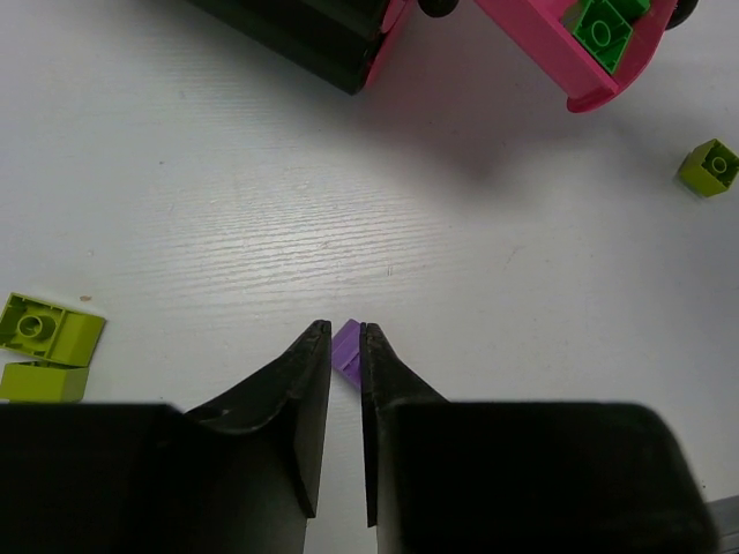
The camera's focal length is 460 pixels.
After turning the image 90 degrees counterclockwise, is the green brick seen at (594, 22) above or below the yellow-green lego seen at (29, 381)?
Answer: Above.
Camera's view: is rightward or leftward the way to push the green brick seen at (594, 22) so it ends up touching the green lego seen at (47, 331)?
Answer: Leftward.
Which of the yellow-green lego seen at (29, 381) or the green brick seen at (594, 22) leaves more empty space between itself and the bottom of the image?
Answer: The green brick.
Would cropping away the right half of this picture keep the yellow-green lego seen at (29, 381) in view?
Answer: Yes.
